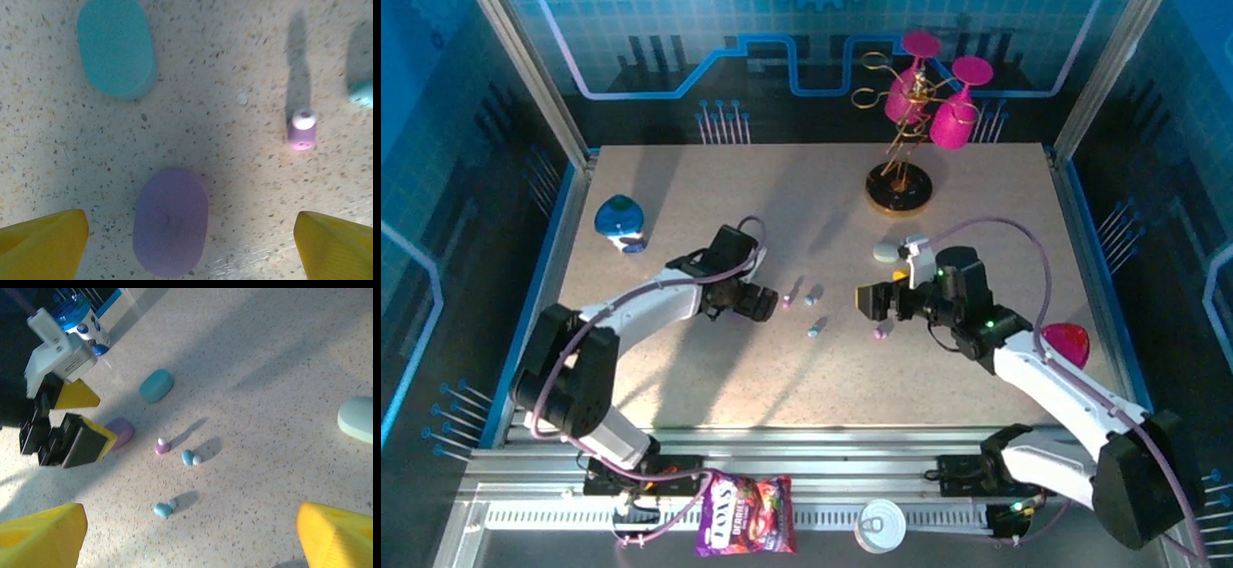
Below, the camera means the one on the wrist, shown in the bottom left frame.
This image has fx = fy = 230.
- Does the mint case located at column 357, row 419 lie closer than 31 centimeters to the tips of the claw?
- yes
